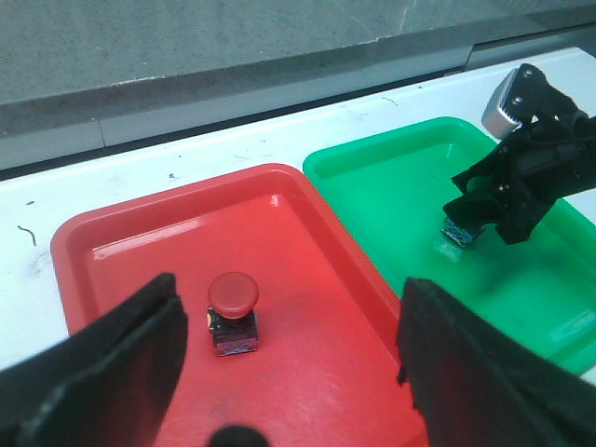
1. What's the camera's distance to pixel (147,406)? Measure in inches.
About 3.6 in.
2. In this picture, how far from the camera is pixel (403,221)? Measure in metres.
About 0.519 m.
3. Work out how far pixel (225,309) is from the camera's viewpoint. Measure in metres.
About 0.334 m.
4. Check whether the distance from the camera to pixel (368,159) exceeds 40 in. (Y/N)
N.
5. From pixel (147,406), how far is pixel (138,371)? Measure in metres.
About 0.011 m.
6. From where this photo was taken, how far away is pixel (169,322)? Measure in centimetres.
About 9.8 cm.
